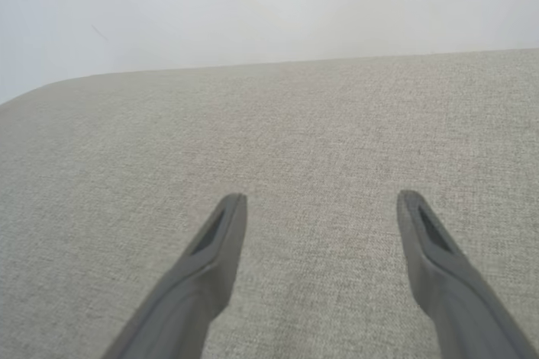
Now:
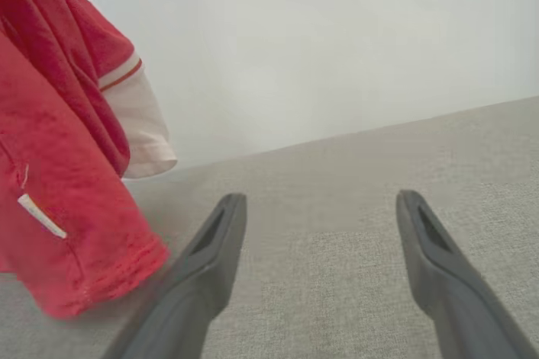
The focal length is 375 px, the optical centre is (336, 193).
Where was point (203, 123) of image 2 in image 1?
[374, 4]
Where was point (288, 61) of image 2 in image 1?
out of view
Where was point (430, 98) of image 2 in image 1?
out of view
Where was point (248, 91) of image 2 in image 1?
out of view
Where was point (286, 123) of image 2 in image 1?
[484, 19]
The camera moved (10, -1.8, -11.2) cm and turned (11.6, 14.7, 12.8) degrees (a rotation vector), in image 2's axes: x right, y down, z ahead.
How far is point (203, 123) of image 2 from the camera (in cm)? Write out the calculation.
Same point in image 1: (374, 4)
Lens distortion: small
Corrected for the turn = (374, 4) rotated by (-11.6, -14.7, -12.8) degrees = (246, 96)
Parallax in x = 246 − 203 = 43 px
Pixels from centre = 246 − 336 = -90 px
Depth = (focal length × move right − pixels from centre × move ahead) / parallax = (375 × 10 − (-90) × (-11.2)) / 43 = (3750 − 1008) / 43 = 2742 / 43 = 63.8 cm
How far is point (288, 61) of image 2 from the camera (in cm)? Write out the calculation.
Same point in image 1: out of view, so can't triangulate
Estimated depth ≈ 59.0 cm
